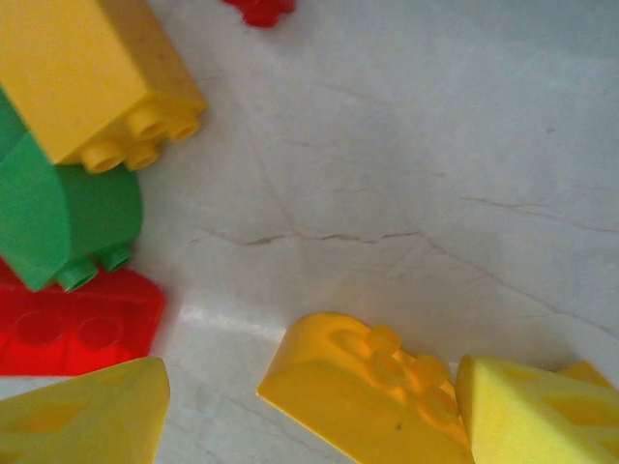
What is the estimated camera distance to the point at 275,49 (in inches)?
4.15

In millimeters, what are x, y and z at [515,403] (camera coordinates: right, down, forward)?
(38, 31, 68)

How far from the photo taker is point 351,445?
9.0 cm

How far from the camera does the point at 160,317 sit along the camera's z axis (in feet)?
0.407

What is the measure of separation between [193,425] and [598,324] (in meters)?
0.135

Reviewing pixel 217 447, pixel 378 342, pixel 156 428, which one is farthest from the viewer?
pixel 217 447

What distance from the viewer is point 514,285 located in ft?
0.351

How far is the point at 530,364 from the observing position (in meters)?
0.111

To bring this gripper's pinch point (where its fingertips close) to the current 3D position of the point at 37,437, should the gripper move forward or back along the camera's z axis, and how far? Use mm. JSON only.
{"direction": "back", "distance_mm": 34}

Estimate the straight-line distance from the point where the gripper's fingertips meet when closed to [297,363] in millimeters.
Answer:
6

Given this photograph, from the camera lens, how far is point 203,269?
0.406ft

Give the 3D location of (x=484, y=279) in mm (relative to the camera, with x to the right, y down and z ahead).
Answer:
(51, 13, 108)

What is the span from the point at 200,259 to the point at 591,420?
0.345 ft

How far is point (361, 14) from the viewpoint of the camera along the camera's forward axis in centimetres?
10.0

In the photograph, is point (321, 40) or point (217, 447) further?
point (217, 447)

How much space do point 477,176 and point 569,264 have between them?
1.38 inches

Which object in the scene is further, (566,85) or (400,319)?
(400,319)

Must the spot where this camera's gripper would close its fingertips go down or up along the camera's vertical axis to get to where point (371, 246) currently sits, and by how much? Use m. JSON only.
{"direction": "up", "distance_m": 0.031}

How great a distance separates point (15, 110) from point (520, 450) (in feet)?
0.450

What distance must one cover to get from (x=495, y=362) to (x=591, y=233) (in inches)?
1.90

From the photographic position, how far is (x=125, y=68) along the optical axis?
0.082 meters

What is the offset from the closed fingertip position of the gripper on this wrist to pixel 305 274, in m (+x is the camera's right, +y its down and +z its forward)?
(-0.001, -0.022, 0.025)

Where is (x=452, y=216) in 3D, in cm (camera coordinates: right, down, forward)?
(4.1, -0.5, 10.6)

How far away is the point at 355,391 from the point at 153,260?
78 mm

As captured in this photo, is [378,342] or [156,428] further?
[378,342]

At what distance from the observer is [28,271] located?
9.8 centimetres

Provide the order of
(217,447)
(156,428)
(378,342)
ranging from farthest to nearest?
(217,447)
(378,342)
(156,428)
